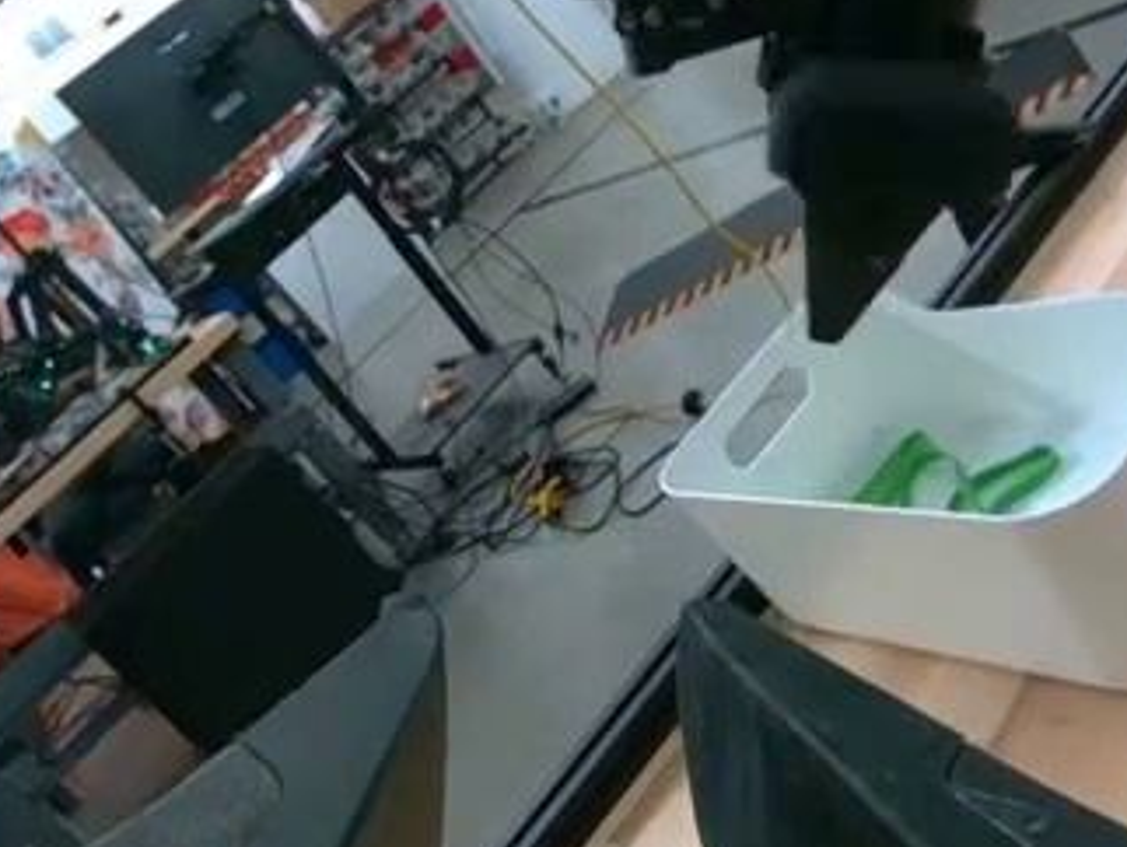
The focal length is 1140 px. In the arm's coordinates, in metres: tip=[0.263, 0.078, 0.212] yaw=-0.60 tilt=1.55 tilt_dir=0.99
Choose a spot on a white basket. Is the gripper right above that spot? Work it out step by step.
White basket: pixel (1093, 589)
Spot straight below the gripper: below the picture
Gap right in the picture ≈ 0.082 m
Gap up in the picture ≈ 0.185 m
Picture right, in the arm's axes = (cos(yaw), sin(yaw)) = (cos(-0.60), sin(-0.60)) = (0.825, -0.565)
Picture up, in the arm's axes = (-sin(yaw), cos(yaw)) = (0.565, 0.825)
Move = gap right * picture right + gap up * picture up = 0.082 * (0.825, -0.565) + 0.185 * (0.565, 0.825) = (0.172, 0.106) m
New position = tip + move = (0.263, 0.078) + (0.172, 0.106) = (0.435, 0.184) m
Distance to move = sqrt(0.172^2 + 0.106^2) = 0.202 m
Lined up (within 0.02 m)? 0.202 >= 0.02, so no
